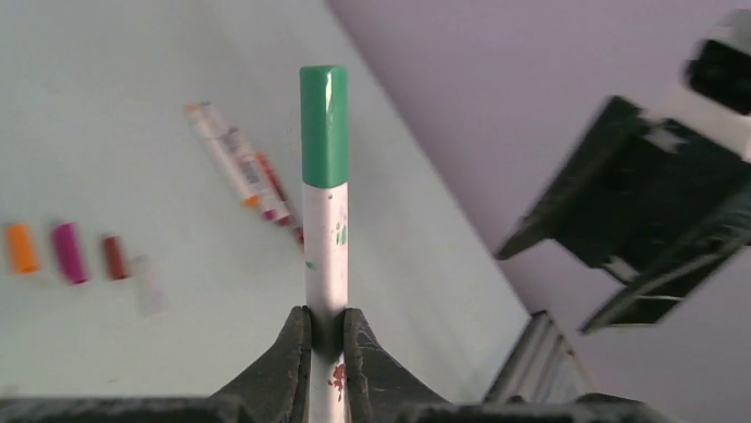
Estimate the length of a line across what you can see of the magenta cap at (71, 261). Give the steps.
Physical span ≈ 4.2 cm
Opposite edges: (62, 224), (77, 283)
Span in the image = sqrt((77 - 62)^2 + (283 - 224)^2) = 61 px
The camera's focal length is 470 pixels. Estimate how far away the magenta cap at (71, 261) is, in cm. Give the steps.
Distance = focal length * physical span / span in the image = 470 * 4.2 / 61 = 32.4 cm
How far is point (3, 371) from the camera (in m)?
0.268
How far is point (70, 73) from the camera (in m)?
0.377
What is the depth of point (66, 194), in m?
0.334
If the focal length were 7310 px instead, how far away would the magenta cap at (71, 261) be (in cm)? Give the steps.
Distance = focal length * physical span / span in the image = 7310 * 4.2 / 61 = 503.3 cm
